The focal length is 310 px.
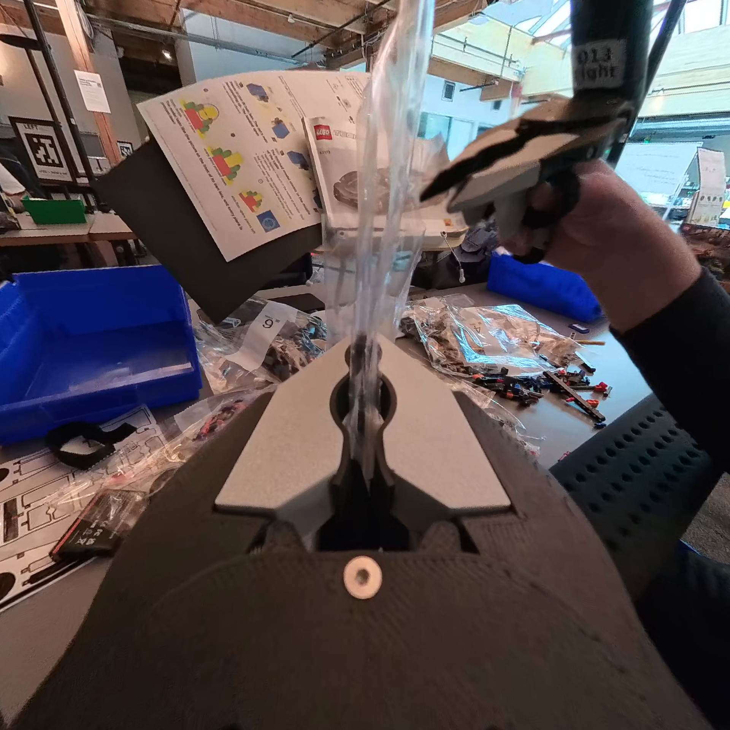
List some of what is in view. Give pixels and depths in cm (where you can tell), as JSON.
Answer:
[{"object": "blue bin", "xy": [94, 340], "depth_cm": 50.1}, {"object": "empty clear bag", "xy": [379, 221]}]

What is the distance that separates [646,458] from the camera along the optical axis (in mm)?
327

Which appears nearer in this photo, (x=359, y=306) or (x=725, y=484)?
(x=359, y=306)

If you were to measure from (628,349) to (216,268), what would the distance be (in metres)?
0.50

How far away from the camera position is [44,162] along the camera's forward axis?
179.3 centimetres

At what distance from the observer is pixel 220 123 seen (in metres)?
0.47

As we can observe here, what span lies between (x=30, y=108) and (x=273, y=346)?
7.29 metres

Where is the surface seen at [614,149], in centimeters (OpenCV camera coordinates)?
(105.8, -91.4, 130.0)

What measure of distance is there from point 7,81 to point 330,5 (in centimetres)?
486.9

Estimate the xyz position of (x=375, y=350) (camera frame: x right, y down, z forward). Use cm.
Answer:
(0.3, -0.5, 9.7)

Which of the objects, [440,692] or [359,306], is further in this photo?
[359,306]

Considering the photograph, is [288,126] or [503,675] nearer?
[503,675]

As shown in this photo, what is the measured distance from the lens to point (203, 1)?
4.71 m

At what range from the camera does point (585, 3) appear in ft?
0.66

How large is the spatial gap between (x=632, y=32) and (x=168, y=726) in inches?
14.39

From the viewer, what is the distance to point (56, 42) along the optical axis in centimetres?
431.8

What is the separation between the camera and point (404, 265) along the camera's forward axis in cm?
22.8

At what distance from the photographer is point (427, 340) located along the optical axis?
1.687 ft
